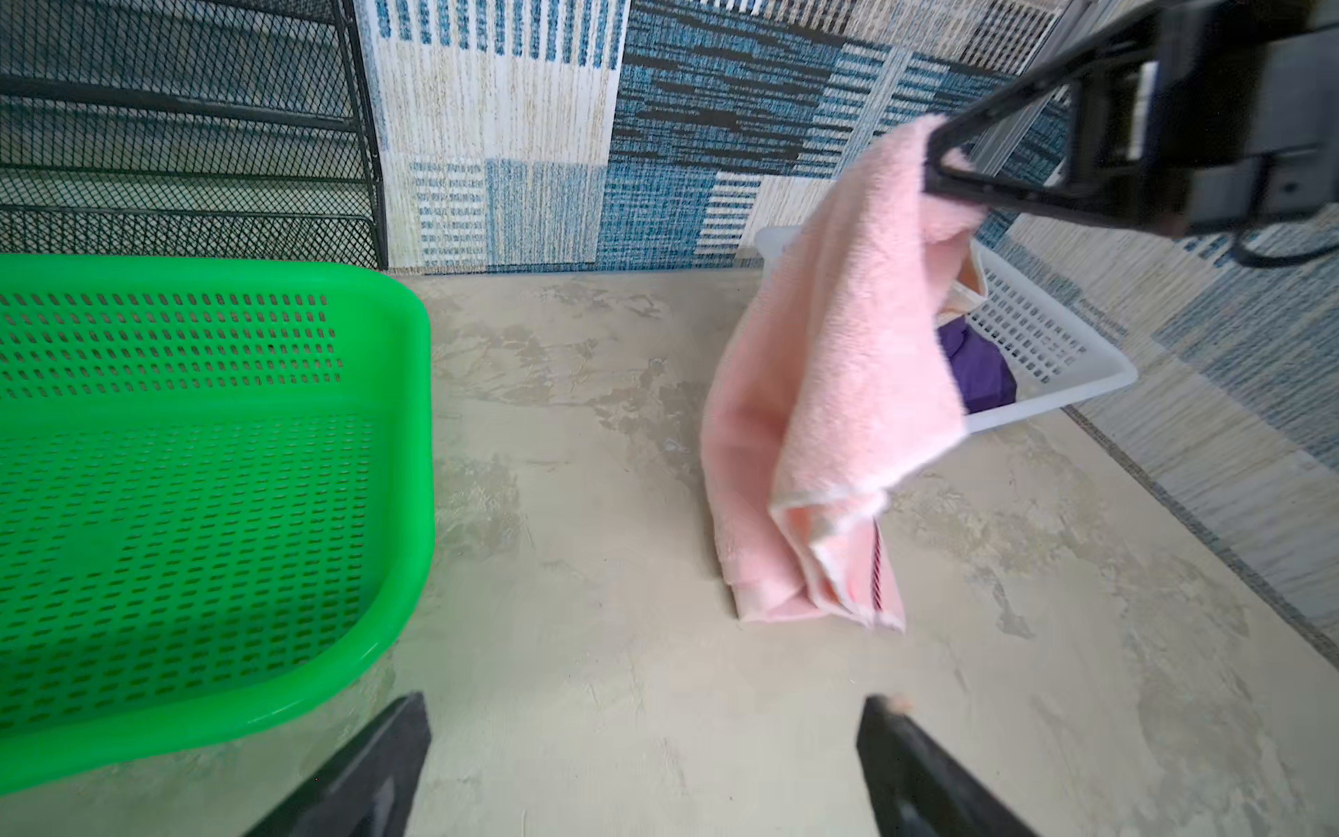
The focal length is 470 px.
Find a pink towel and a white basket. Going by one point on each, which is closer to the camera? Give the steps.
Pink towel: at (834, 405), depth ≈ 21.9 cm
White basket: at (1067, 364), depth ≈ 51.9 cm
Compare the depths: 21.9 < 51.9
Closer: pink towel
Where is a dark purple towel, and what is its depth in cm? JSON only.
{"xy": [987, 385], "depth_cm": 48.6}
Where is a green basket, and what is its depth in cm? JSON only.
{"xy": [216, 405], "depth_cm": 33.4}
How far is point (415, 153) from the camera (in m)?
0.441
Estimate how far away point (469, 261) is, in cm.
52.9
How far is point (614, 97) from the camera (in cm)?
47.0
